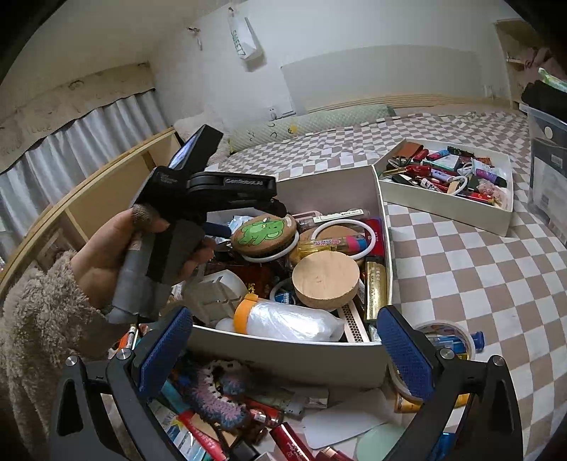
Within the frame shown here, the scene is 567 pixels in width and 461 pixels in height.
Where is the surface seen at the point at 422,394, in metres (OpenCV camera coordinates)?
(0.051, 0.056, 0.055)

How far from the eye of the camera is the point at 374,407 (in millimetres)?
147

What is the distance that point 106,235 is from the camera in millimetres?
128

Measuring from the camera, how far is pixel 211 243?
0.21 meters

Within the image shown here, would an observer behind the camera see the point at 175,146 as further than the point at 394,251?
Yes

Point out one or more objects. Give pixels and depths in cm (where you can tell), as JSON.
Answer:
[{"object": "wooden lid", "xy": [326, 280], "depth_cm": 20.1}, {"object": "plastic-wrapped bottle", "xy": [283, 321], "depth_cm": 15.7}, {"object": "fuzzy beige sleeve", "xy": [39, 319]}, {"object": "checkered bed", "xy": [478, 283]}, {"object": "box", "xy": [340, 191], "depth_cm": 32.0}]

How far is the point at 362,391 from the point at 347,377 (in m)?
0.04

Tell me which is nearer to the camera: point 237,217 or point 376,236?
point 376,236

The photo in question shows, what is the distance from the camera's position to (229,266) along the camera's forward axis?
24.9 centimetres

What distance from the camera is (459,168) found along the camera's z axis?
1.167ft

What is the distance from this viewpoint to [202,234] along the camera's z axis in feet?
0.65

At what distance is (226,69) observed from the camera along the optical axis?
0.93 m

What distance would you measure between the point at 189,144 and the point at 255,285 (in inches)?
6.16

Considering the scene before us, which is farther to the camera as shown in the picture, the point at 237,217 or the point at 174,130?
the point at 174,130

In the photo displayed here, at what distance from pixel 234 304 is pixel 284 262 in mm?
89

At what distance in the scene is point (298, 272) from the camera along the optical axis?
0.21m

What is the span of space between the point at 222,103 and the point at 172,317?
137.3cm

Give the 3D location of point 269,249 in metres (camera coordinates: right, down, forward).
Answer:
(-0.019, 0.007, 0.268)
